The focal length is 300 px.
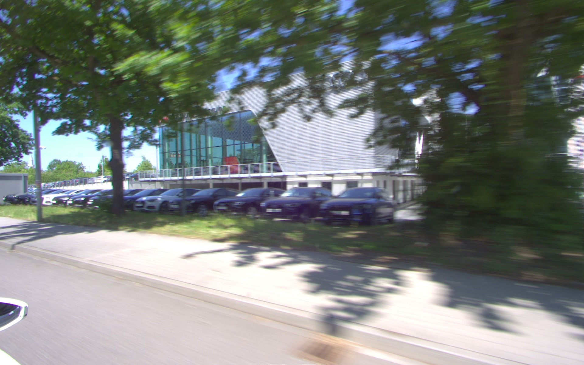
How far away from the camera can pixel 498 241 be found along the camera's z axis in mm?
5090

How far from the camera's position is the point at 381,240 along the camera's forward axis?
20.6 feet

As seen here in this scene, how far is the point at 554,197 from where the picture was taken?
16.0ft

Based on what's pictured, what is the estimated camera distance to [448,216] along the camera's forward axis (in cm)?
599

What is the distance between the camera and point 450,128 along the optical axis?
6798mm

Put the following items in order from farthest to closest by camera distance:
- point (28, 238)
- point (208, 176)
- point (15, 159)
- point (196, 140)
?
point (196, 140)
point (208, 176)
point (15, 159)
point (28, 238)

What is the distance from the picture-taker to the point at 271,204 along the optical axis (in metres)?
11.1

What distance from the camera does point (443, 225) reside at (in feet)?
19.8

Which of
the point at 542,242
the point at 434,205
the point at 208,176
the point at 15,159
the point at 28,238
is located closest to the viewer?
the point at 542,242

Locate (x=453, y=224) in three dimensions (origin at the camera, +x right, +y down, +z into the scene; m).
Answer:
(3.15, 0.69, 5.84)

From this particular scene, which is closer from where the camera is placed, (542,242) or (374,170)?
(542,242)

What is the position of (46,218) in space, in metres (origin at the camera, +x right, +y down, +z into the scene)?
(-10.48, 1.23, 12.72)

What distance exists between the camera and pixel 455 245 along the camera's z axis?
17.6 ft

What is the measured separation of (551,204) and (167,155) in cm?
6082

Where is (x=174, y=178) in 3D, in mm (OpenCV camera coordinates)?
(-14344, -1082, 36218)

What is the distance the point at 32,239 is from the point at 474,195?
1098cm

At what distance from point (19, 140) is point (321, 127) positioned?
78.2ft

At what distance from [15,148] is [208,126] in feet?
71.9

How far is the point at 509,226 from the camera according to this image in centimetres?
528

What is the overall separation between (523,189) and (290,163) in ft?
81.2

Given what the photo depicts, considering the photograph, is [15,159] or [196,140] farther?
[196,140]

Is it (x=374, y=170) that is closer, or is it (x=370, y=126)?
(x=374, y=170)

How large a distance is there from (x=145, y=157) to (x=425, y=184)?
65.2 m
